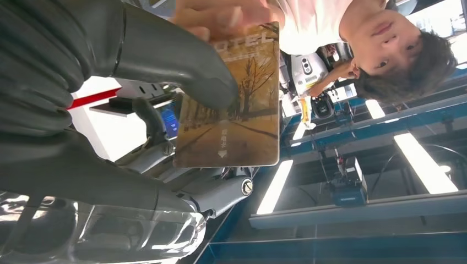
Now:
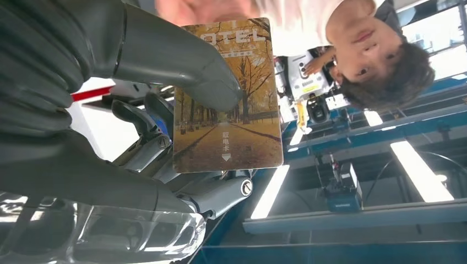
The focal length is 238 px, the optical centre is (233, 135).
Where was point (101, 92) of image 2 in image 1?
[107, 94]
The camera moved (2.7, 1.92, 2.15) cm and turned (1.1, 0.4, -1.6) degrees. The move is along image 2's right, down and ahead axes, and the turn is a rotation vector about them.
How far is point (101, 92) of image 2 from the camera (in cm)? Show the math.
In image 1: (107, 94)
Lens distortion: small
With the camera's turn undone = (107, 94) rotated by (-1.1, -0.4, 1.6) degrees = (106, 95)
Disparity in x = 106 - 101 = 5 px, too small to triangulate
Depth by eye: about 152.8 cm
